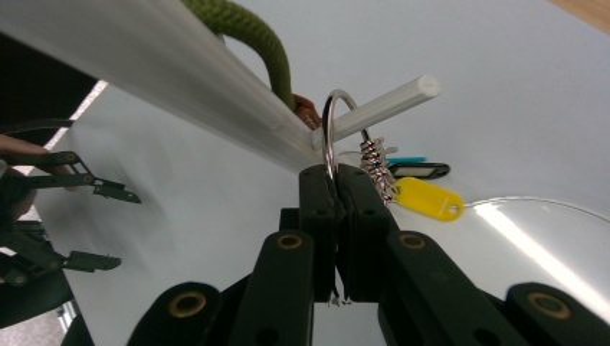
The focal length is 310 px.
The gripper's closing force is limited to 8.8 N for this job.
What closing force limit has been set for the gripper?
The closing force limit is 8.8 N.
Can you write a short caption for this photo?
A gripper holding a metal ring beside a white post and peg.
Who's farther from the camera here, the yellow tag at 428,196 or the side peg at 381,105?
The yellow tag.
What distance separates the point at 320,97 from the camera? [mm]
278 millimetres.
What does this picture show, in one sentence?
A black gripper holds a metal ring by a white post with a peg sticking out, above a pale surface, with some coloured tags nearby.
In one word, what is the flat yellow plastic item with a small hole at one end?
Tag
